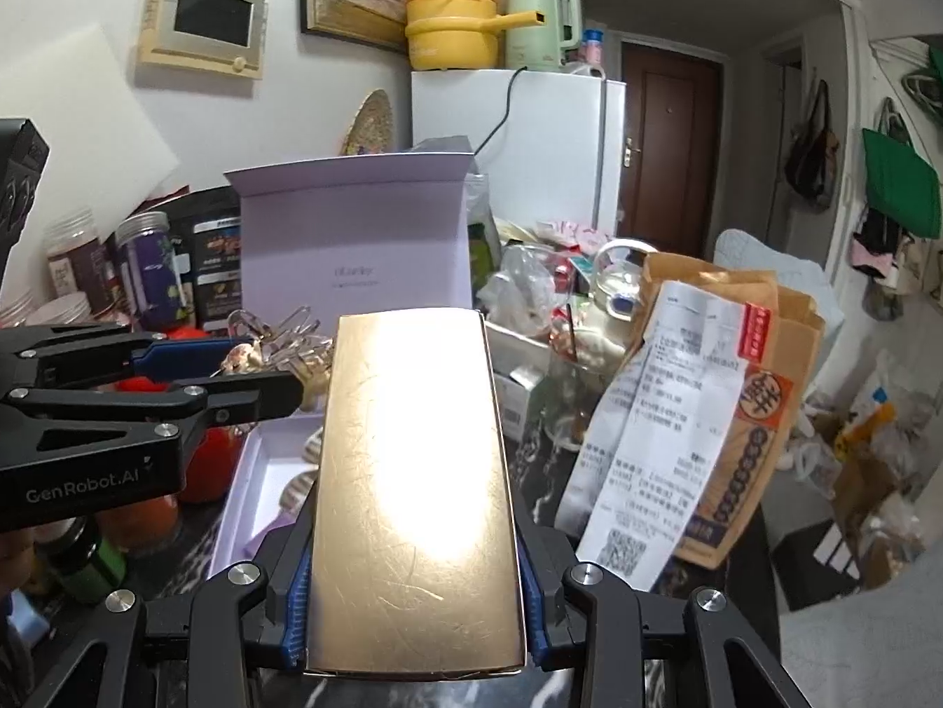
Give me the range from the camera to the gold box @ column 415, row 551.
3.5 inches
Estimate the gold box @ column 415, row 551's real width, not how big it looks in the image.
1.7 inches
